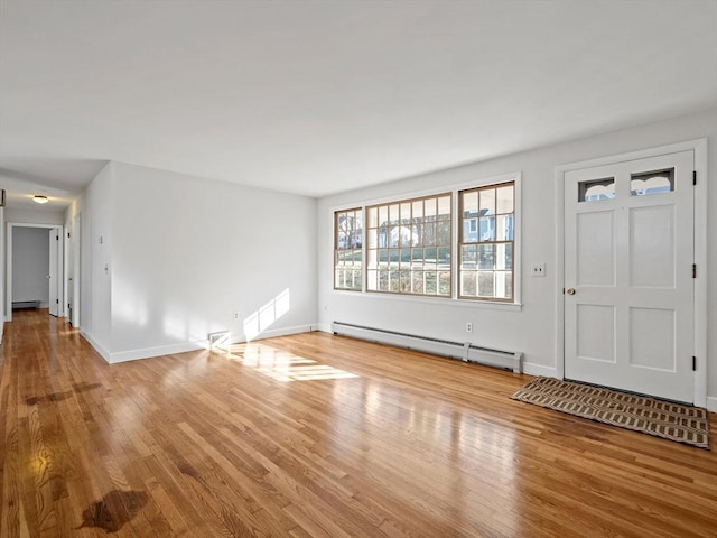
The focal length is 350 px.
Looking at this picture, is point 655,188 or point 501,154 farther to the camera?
point 501,154

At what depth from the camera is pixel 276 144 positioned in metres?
3.85

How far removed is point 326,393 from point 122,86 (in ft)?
10.2

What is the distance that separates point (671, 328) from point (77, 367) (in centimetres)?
656

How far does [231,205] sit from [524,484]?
17.2ft

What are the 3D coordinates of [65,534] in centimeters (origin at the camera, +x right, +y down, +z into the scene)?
(-139, 126, 165)

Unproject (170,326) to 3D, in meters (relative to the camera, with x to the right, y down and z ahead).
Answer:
(-2.71, 0.83, 5.03)

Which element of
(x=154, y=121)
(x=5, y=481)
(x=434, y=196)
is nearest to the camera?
(x=5, y=481)

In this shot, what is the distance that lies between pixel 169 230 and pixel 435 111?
4.00 meters

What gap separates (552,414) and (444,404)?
2.99 ft

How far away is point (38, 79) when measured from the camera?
98.1 inches

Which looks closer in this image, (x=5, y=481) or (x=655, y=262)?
(x=5, y=481)

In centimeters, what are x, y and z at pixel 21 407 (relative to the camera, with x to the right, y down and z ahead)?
(-304, 125, 314)

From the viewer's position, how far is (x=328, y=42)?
211 centimetres

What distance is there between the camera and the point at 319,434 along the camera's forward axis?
2.66 m

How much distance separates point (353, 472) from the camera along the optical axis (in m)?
2.16

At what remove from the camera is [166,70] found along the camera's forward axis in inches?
94.2

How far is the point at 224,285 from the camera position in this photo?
5574 mm

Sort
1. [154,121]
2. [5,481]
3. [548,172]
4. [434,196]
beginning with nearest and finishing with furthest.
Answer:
[5,481] < [154,121] < [548,172] < [434,196]

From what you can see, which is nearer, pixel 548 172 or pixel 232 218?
pixel 548 172

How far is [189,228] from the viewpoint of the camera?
520cm

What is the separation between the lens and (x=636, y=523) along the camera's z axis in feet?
5.68

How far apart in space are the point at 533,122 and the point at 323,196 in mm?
4182
